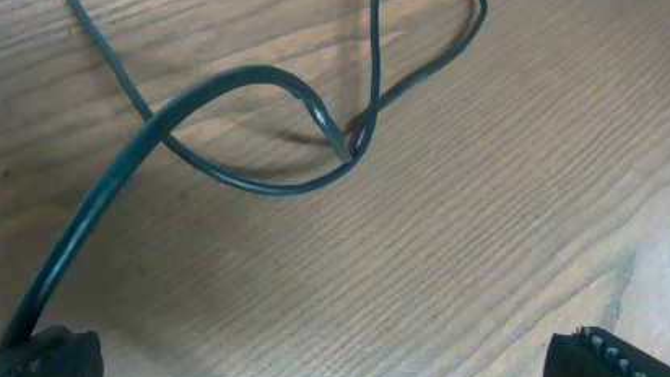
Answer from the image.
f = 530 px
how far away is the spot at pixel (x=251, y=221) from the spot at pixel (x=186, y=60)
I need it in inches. 3.6
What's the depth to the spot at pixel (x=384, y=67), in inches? 11.8
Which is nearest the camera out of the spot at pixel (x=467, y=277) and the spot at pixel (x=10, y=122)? spot at pixel (x=10, y=122)
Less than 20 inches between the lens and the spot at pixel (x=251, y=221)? Yep.
